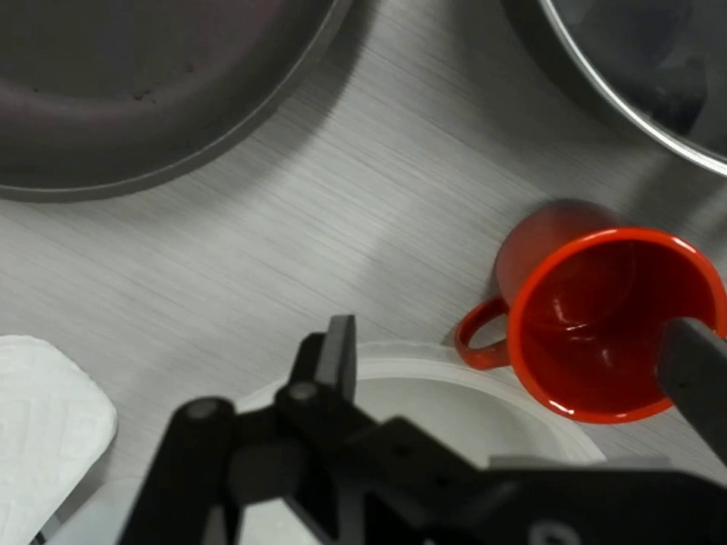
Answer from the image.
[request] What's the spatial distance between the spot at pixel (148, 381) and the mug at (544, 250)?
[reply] 25.7 centimeters
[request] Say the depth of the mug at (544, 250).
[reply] 21.9 centimeters
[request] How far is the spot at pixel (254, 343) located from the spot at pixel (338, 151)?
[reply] 12.6 centimeters
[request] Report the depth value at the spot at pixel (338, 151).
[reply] 29.5 centimeters
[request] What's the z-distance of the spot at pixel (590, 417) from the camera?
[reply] 23.3 centimeters
